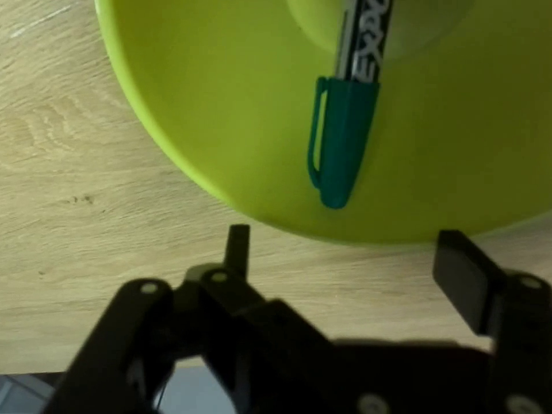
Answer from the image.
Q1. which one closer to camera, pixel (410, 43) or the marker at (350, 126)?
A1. The marker at (350, 126) is closer.

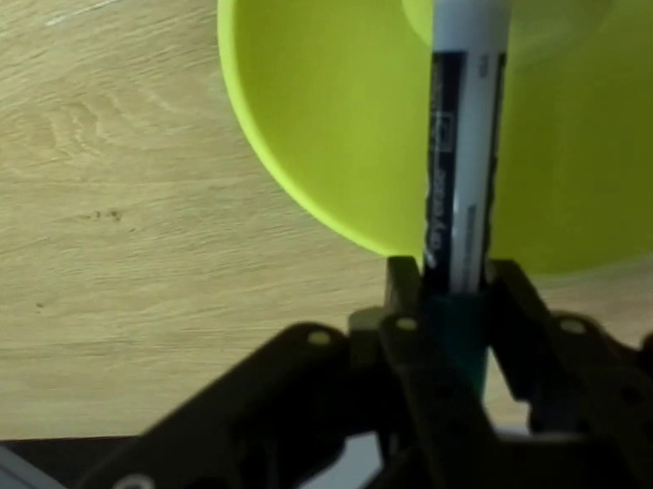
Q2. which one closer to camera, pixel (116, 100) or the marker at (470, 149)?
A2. The marker at (470, 149) is closer.

